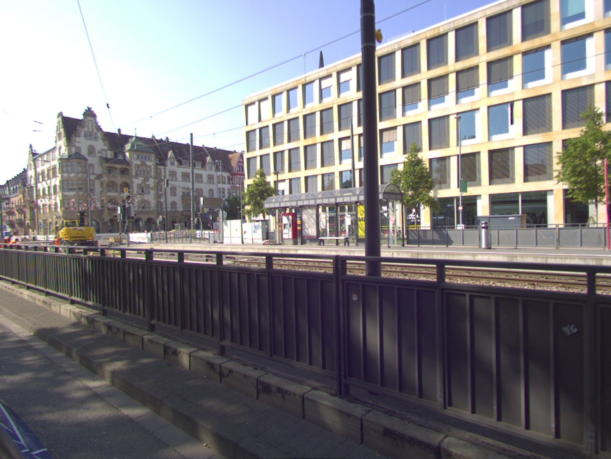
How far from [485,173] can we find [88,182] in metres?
73.1

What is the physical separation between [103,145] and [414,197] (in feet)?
232

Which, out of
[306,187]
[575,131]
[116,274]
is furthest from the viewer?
[306,187]

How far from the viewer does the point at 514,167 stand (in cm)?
3155

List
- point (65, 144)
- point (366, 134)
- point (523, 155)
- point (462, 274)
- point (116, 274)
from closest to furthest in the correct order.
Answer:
1. point (366, 134)
2. point (116, 274)
3. point (462, 274)
4. point (523, 155)
5. point (65, 144)

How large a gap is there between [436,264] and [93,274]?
424 inches

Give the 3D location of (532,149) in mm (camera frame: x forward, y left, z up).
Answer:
(30678, -18517, 6331)

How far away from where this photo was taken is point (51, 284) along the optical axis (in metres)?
7.17

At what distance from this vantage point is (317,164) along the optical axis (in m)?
45.7

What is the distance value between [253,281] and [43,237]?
86009 mm

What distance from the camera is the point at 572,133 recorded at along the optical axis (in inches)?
1128

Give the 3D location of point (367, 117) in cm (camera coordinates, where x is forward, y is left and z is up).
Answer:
(266, -44, 76)

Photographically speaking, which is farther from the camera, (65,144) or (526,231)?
(65,144)

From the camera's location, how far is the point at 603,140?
22.6m

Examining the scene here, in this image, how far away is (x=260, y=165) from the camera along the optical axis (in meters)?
53.0

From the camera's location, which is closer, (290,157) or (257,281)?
(257,281)

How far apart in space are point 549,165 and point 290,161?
29.1 metres

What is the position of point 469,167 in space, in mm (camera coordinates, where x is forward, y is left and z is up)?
(34078, -14818, 5387)

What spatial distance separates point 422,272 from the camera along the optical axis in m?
11.0

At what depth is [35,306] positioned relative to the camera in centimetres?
704

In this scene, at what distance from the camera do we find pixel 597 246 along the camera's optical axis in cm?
1359

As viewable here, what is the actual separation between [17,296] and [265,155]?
45274 mm
